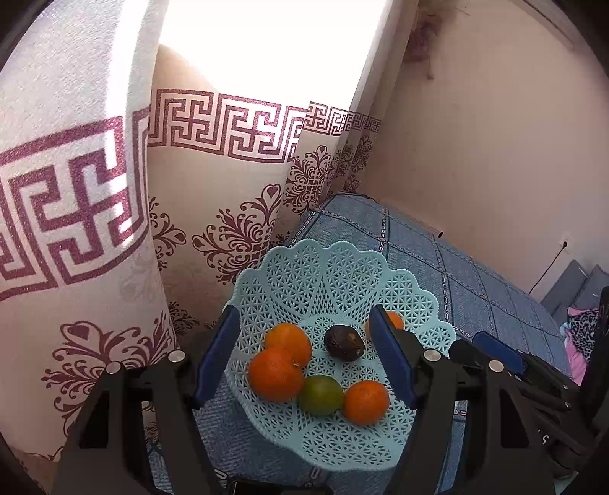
The spot at pixel (368, 233) lies at roughly 396 millimeters from the camera.
The camera is separated from the spot at pixel (331, 61) by 283 millimeters.
The nearer to the camera, of the spot at pixel (299, 260) and the spot at pixel (219, 411), is the spot at pixel (219, 411).
The distance between the camera and the curtain at (213, 183) comes out to 183 millimeters.
From the look of it, the spot at pixel (183, 235) is 219 millimeters from the camera.
